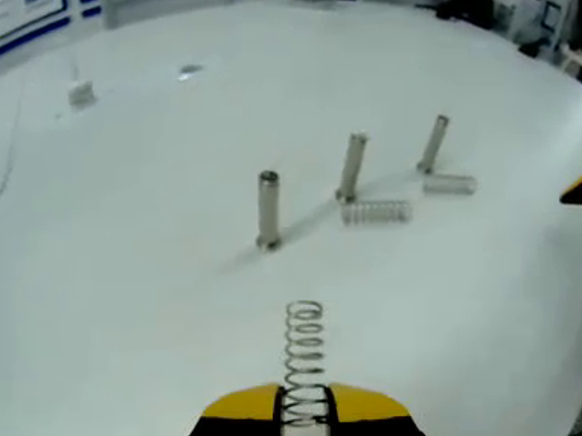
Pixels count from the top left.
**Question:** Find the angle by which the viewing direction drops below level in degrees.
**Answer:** 46°

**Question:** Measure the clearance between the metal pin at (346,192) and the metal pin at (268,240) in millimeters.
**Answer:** 61 millimetres

